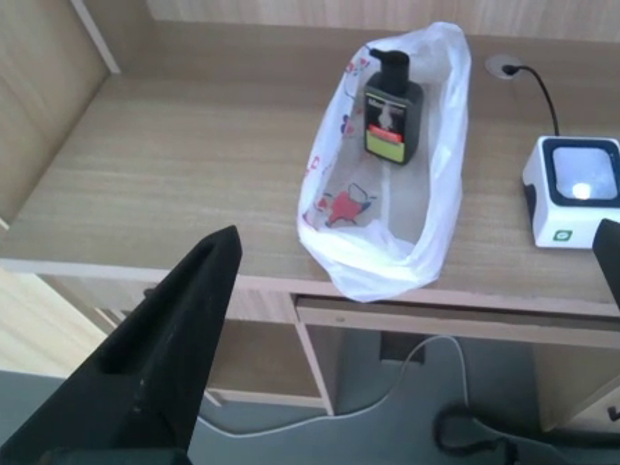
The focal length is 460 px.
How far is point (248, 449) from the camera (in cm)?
106.5
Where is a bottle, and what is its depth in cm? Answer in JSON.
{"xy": [393, 95], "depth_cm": 49.8}
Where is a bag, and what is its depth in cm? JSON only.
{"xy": [377, 206], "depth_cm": 53.4}
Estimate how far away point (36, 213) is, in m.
0.54
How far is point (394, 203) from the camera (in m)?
0.54
